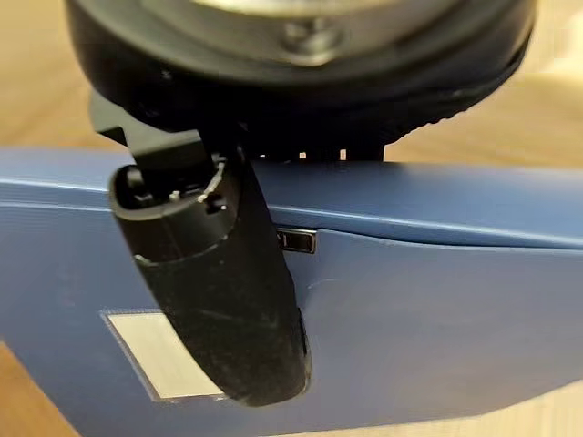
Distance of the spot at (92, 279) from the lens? 4.1 in
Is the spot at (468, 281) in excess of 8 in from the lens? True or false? False
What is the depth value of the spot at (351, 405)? 6.3 in
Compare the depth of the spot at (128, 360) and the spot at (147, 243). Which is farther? The spot at (128, 360)
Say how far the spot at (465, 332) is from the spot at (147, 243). 5.2 in
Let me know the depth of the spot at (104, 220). 3.6 in
